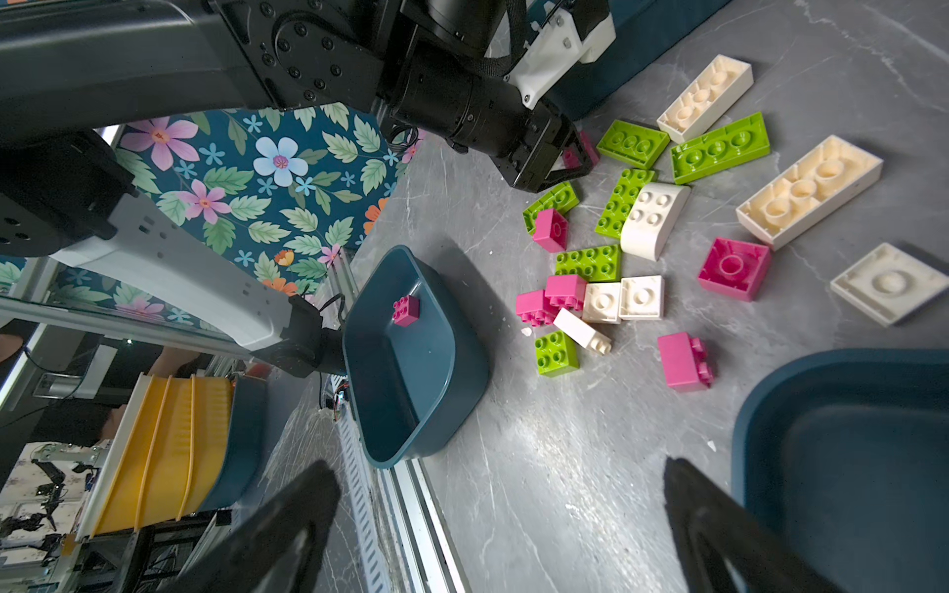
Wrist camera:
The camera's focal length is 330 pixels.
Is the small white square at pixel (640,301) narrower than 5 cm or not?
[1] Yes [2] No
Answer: 1
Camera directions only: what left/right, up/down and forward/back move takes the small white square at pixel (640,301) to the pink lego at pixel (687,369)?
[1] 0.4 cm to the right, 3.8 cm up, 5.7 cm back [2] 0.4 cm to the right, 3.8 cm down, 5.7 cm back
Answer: 2
